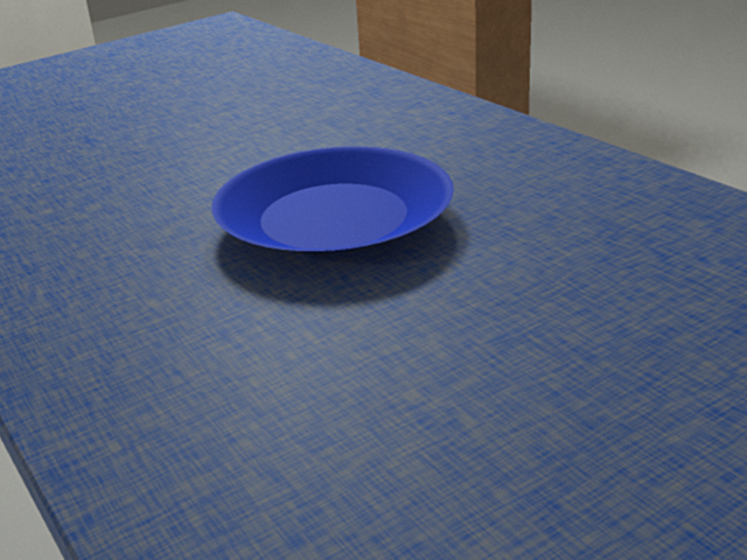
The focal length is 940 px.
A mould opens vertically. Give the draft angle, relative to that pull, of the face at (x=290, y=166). 60 deg.
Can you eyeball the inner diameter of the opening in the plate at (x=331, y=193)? 16 cm.
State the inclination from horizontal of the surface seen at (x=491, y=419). 0 deg.
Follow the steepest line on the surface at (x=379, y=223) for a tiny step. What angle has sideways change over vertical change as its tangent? 90 deg.
